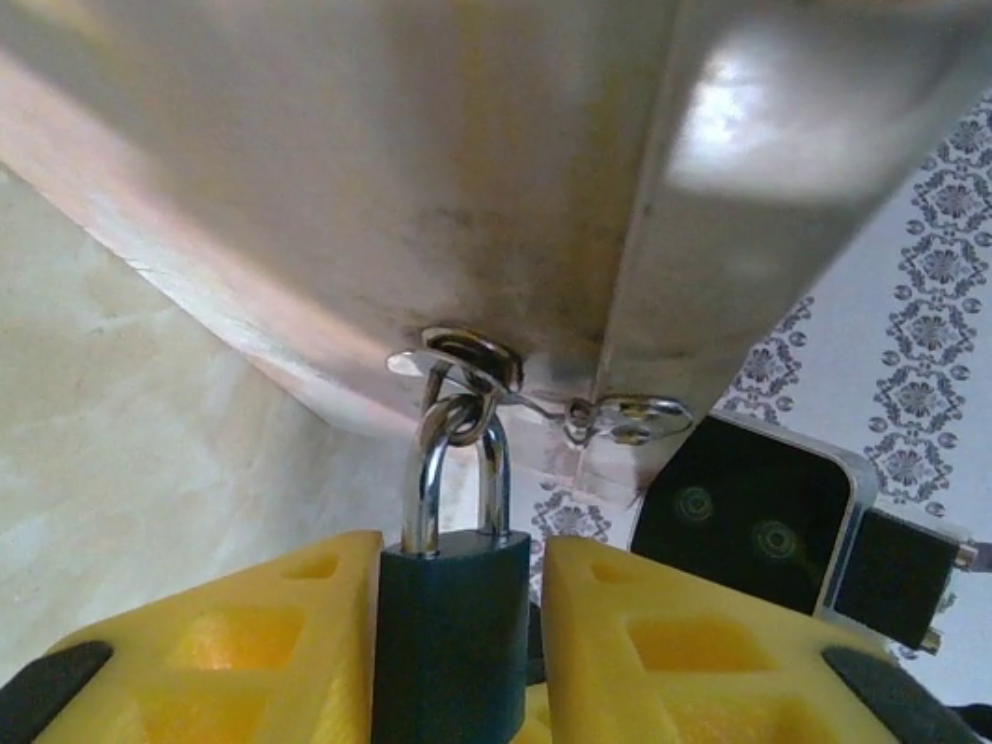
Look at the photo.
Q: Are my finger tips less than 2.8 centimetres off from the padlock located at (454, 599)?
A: yes
